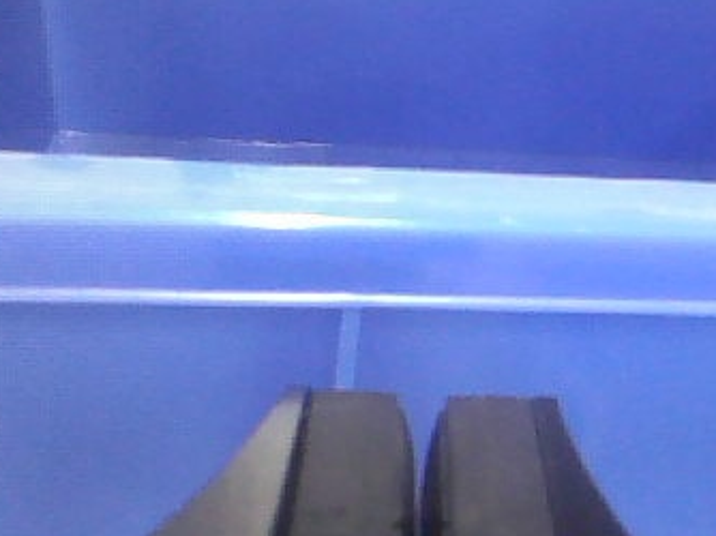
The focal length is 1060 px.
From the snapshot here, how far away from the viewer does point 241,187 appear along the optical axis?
142 millimetres

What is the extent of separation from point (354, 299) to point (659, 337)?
5.0cm

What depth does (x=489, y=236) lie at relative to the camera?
143 mm

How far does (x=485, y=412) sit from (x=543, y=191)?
46mm

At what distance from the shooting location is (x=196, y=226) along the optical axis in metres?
0.138

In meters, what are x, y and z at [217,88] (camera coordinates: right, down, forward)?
(-0.064, -0.081, 0.479)

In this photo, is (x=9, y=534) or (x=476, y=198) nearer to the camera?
(x=476, y=198)

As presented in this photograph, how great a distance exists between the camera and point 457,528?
93 millimetres

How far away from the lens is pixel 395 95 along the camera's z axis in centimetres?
48.6

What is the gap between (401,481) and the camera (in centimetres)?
10.3

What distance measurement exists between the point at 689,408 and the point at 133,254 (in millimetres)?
95

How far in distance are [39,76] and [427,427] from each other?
308mm

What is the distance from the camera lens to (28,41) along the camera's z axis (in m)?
0.417

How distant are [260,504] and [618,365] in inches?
3.35

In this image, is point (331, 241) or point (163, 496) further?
point (163, 496)

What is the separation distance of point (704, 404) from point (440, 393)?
46mm

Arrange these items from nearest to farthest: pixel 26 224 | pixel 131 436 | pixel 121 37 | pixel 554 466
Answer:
1. pixel 554 466
2. pixel 26 224
3. pixel 131 436
4. pixel 121 37

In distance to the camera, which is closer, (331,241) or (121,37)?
(331,241)

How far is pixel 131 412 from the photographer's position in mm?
169

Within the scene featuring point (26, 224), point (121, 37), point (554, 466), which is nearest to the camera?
point (554, 466)

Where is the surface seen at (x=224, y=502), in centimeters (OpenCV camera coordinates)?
(-1.2, 2.1, 9.7)

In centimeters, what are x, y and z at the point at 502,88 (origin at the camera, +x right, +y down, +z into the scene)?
(6.8, -8.4, 49.0)

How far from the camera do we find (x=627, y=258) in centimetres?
14.7
